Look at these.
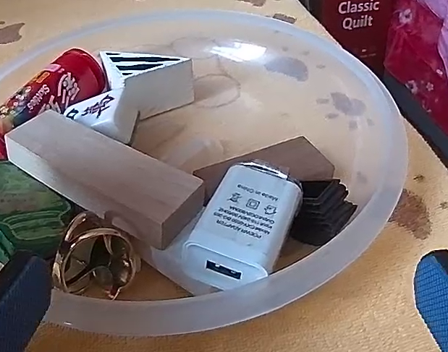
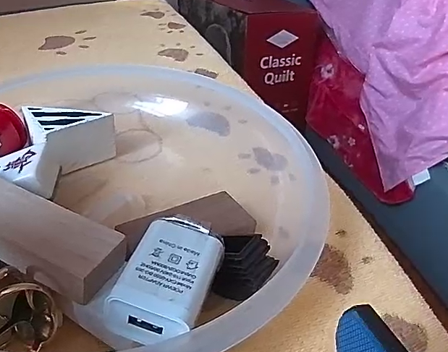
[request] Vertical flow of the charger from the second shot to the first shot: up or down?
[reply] up
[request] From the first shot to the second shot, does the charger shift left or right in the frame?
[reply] left
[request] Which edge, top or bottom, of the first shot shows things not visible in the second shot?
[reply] bottom
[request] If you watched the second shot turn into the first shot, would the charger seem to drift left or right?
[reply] right
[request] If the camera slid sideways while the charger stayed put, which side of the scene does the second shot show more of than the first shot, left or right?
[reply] right
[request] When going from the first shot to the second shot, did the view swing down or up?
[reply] up
